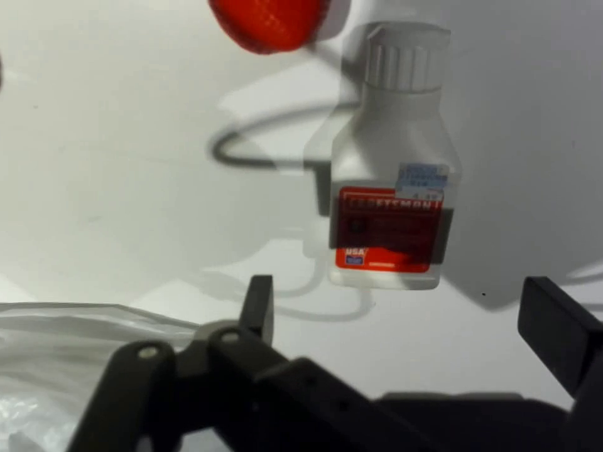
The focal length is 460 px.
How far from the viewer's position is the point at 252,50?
0.578 ft

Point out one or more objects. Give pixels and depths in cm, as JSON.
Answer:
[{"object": "white bottle", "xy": [394, 151], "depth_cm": 19.3}]

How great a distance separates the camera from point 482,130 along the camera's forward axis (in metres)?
0.215

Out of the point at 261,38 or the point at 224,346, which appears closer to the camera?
the point at 224,346

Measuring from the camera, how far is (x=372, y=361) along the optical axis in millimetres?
311

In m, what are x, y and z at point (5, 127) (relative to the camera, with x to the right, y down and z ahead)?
(-0.146, -0.049, 0.232)

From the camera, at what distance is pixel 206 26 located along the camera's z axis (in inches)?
7.79

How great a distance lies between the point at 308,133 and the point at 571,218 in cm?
14.5

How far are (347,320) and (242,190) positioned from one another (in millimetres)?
110

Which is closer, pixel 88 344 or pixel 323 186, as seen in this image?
pixel 323 186

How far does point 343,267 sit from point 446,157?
2.76 inches

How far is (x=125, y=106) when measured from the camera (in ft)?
0.725

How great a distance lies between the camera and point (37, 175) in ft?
0.807

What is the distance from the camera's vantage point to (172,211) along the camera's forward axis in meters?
0.253

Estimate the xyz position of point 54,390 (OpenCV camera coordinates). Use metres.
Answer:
(-0.167, 0.112, 0.316)

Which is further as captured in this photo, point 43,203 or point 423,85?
point 43,203

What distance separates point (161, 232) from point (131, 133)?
5.9cm

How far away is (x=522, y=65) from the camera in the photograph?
0.648 ft
